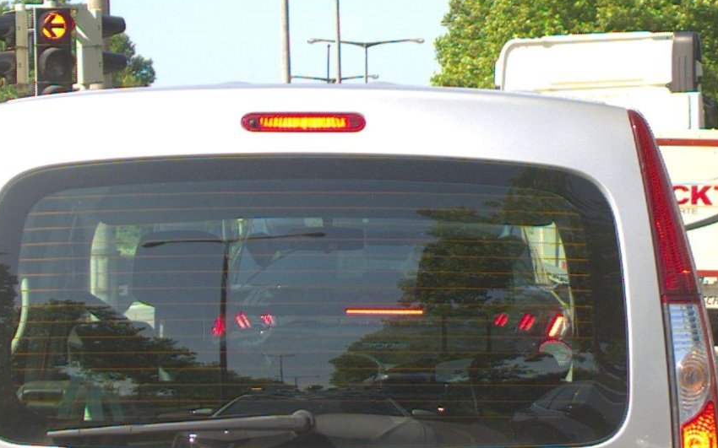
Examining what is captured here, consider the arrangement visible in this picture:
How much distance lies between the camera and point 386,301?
5.36 meters

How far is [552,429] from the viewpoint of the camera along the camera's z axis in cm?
535

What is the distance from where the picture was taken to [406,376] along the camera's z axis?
5.41 m

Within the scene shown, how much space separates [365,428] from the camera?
5.36 meters

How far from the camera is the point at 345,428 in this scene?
5.33 m

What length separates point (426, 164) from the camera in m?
5.41
